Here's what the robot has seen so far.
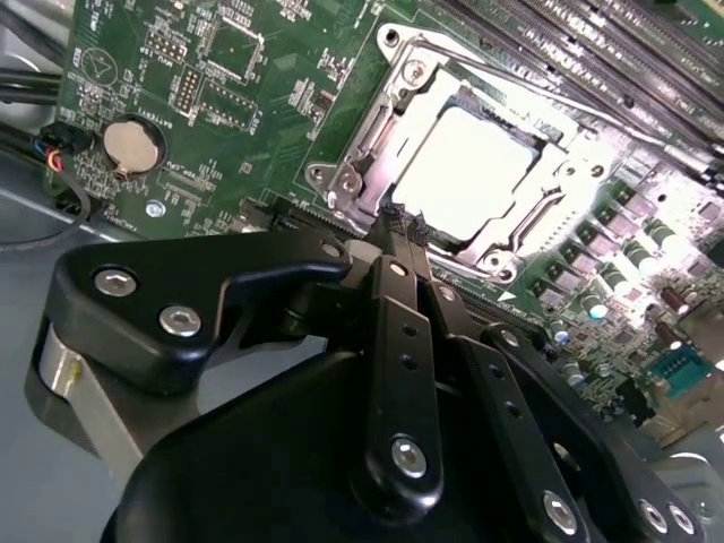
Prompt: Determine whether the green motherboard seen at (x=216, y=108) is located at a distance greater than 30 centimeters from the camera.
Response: No

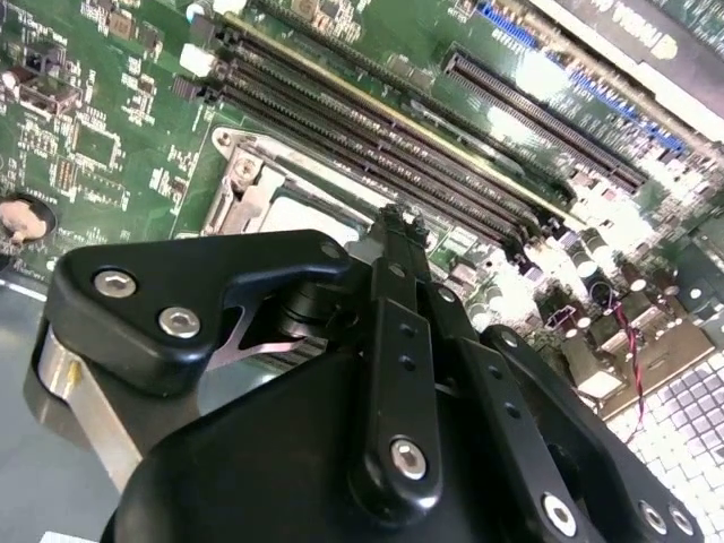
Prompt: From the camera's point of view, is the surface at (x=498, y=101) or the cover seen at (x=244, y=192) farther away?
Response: The cover seen at (x=244, y=192)

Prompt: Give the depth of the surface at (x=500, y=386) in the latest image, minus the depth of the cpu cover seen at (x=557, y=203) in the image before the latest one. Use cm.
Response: -8.9 centimeters

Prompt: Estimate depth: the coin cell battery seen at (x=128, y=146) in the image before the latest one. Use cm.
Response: 16.6 centimeters

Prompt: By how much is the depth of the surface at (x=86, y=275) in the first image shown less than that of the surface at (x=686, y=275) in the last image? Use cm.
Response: 12.5 centimeters

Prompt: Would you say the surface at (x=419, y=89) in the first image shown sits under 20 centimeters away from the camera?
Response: Yes

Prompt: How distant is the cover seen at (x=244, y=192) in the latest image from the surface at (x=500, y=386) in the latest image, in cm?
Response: 13.5 centimeters

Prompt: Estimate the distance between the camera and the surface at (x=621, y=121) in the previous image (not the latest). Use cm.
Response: 16.2 centimeters

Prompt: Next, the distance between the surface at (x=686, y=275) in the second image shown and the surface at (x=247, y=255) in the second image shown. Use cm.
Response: 19.6 centimeters

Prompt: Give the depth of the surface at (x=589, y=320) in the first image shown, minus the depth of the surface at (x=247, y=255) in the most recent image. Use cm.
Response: 11.8 centimeters

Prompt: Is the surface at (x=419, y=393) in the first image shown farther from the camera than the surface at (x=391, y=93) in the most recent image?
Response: No

